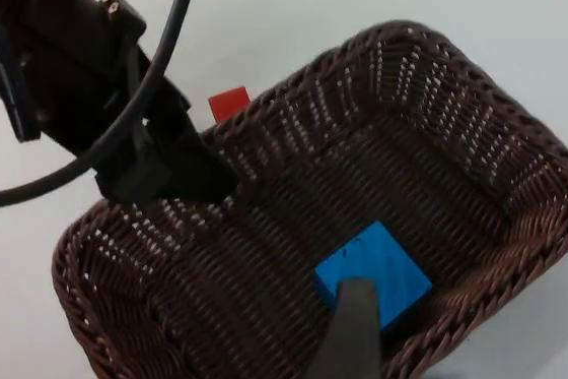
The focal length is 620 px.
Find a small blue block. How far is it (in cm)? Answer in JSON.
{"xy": [373, 257], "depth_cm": 36.0}
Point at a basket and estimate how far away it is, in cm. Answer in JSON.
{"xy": [392, 131], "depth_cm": 46.3}
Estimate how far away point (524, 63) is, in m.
0.500
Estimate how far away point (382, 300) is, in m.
0.350
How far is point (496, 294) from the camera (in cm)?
34.9
